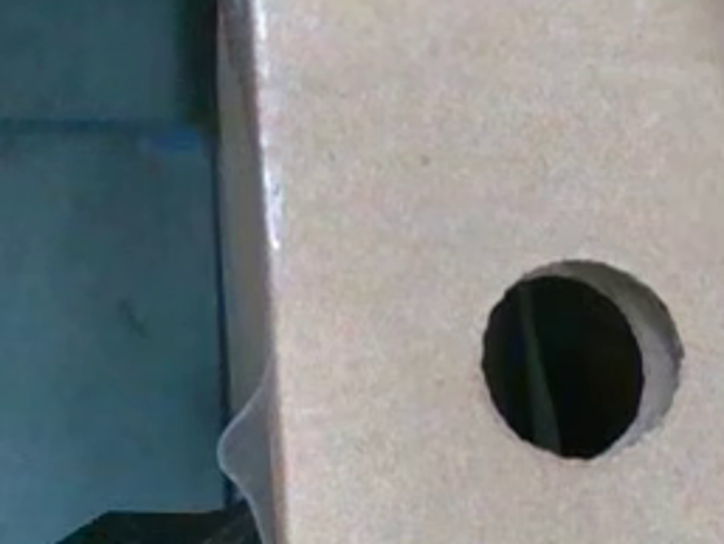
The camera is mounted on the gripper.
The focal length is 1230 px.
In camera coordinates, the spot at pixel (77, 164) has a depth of 12.1 in.
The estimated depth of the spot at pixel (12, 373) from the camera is 11.9 in.
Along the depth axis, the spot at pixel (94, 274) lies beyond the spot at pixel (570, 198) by 7.3 in.
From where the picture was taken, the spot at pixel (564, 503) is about 4.5 in away.
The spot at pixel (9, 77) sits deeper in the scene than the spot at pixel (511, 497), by 6.8 in.
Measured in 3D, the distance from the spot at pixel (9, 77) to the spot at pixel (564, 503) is 8.2 in.
